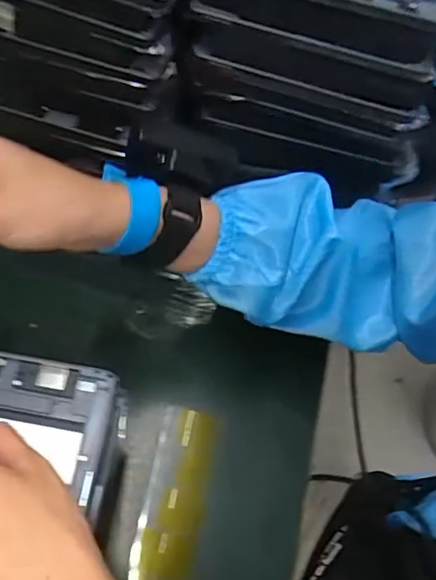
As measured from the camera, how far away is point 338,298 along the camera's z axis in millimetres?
387

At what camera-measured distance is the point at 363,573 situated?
459 millimetres

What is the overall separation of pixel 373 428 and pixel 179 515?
0.968m

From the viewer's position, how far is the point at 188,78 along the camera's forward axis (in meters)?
0.424

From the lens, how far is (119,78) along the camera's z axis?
38.4cm

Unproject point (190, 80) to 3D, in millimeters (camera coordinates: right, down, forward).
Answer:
(-23, -162, 426)

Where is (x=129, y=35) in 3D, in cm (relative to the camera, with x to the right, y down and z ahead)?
(-6.1, -16.9, 36.1)

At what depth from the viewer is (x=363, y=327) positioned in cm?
40.6

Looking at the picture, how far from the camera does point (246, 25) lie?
0.377 meters

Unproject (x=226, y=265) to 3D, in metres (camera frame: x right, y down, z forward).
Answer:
(0.004, -0.016, 0.362)

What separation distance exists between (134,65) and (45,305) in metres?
0.218

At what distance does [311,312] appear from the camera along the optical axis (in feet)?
1.333

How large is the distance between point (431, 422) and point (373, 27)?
1.081 m

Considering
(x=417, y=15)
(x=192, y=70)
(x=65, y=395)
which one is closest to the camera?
(x=65, y=395)

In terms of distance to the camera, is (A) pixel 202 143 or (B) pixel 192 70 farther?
(B) pixel 192 70

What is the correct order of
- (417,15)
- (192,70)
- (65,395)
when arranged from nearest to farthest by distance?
(65,395), (417,15), (192,70)

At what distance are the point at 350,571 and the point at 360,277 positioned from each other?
0.850 feet

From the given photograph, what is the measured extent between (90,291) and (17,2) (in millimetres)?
235

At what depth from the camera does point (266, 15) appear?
1.216ft

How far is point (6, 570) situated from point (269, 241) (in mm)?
239

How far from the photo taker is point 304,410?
467mm

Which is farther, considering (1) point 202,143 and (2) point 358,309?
(2) point 358,309

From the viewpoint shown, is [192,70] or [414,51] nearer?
[414,51]
